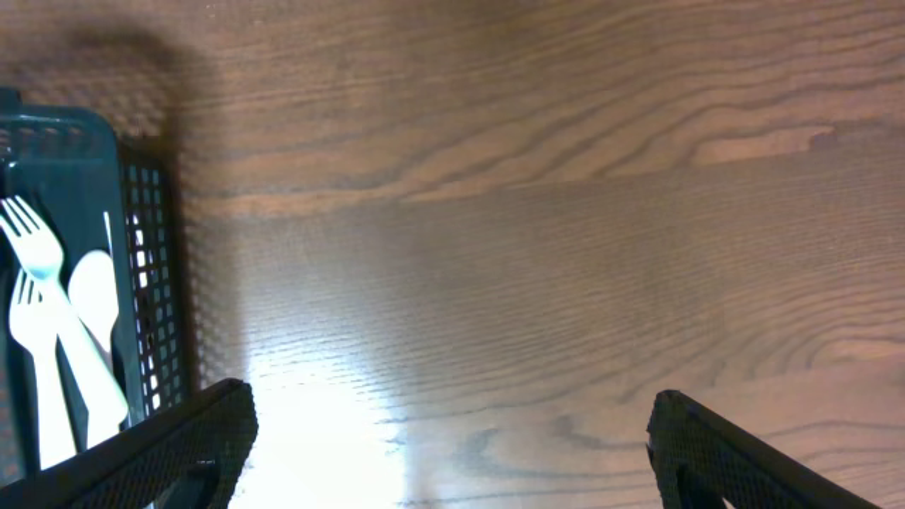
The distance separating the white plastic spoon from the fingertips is 31.5 cm.
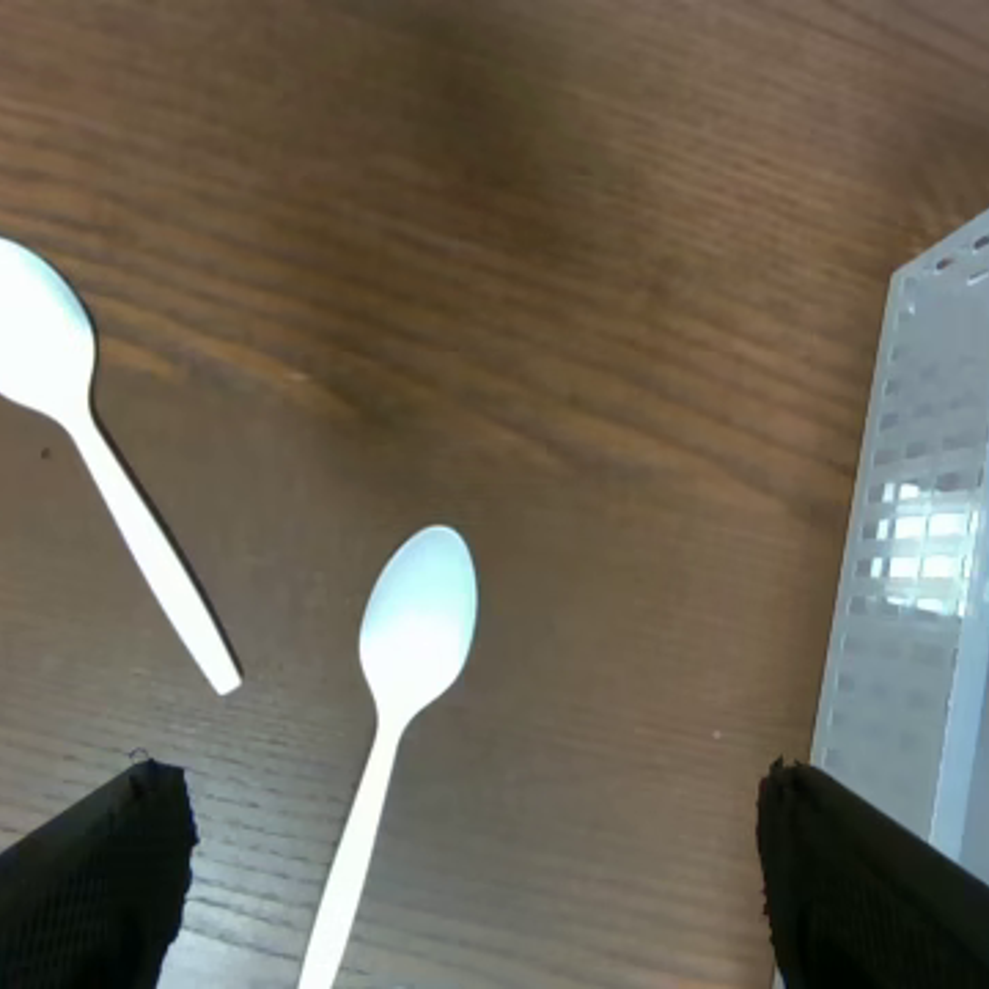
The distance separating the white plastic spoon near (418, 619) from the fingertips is 20.8 cm.
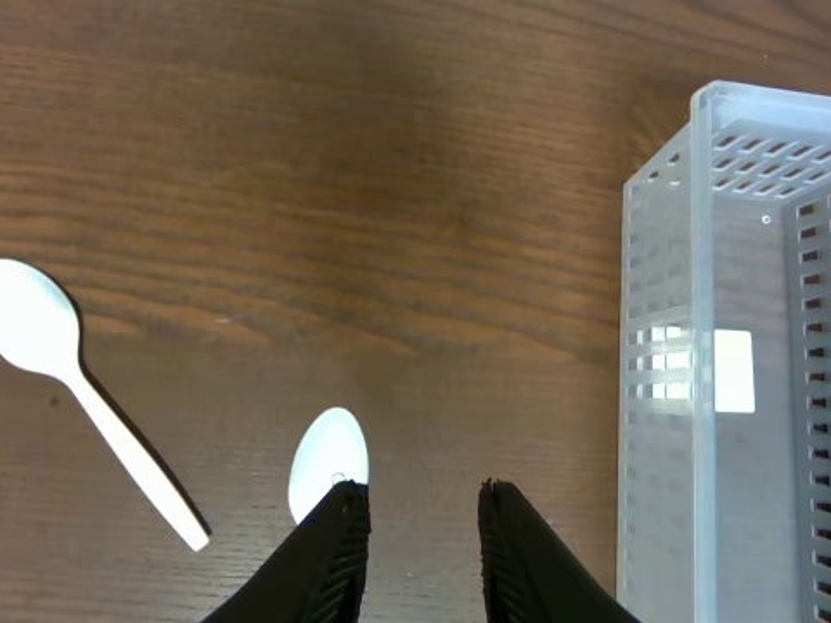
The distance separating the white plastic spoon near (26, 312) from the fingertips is 25.2 cm.
